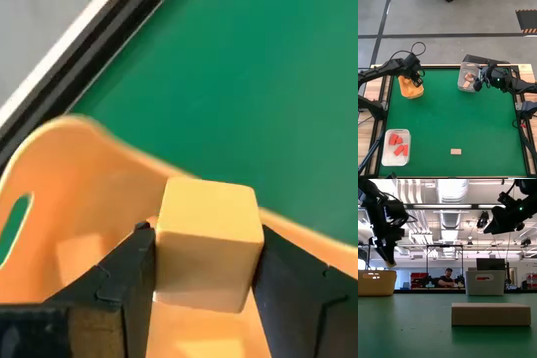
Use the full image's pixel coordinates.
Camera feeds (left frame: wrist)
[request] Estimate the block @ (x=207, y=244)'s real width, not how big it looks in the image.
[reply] 2.9 centimeters
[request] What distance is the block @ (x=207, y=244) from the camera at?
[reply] 8.6 centimeters
